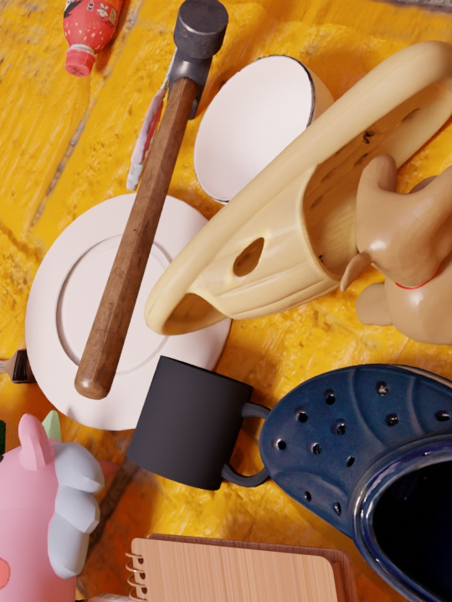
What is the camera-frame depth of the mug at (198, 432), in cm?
54.6
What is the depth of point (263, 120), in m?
0.54
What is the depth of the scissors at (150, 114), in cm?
73.0
